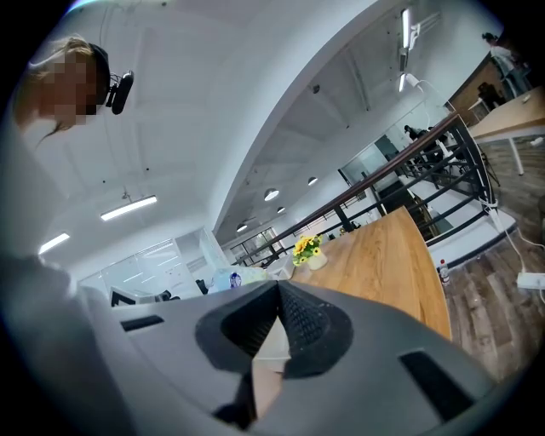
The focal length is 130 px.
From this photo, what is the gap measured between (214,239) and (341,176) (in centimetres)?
662.6

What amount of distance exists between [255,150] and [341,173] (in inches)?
245.71

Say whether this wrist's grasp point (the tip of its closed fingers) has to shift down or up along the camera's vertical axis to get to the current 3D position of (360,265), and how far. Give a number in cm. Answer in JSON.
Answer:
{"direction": "down", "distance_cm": 12.2}

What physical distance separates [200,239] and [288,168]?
4.73 meters

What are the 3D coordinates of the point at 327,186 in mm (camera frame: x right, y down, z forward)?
(2871, -1703, 6827)

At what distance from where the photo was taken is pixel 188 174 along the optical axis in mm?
3028

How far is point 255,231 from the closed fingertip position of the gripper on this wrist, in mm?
6938

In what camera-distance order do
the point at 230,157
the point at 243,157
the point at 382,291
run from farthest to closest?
the point at 230,157 → the point at 243,157 → the point at 382,291

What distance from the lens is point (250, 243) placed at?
6736 mm

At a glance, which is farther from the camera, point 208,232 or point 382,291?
point 208,232

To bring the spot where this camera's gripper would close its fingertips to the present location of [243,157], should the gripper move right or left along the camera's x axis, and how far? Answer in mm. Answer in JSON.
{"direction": "left", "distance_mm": 464}

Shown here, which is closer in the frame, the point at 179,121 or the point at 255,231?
the point at 179,121

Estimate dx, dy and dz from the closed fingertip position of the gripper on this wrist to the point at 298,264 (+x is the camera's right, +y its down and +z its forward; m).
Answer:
(0.123, 0.193, 0.535)

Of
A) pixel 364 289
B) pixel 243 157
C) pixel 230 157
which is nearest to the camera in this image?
pixel 364 289

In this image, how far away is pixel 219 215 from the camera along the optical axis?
115.82 inches

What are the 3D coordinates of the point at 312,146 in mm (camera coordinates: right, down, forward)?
(1614, -3168, 5254)

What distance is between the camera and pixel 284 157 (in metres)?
4.95

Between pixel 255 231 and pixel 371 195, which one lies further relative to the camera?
pixel 255 231

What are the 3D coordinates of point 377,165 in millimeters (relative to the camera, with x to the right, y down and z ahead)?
(5200, -2651, 5327)

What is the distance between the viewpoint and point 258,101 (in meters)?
1.24

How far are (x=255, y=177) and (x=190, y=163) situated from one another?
256.7 cm

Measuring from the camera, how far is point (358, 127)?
462.7 centimetres

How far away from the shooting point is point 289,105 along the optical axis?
1.17m

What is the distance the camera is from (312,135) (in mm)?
4528

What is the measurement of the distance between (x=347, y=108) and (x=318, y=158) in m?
2.86

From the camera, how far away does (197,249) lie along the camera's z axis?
127.34 inches

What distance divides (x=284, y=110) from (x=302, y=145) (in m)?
4.11
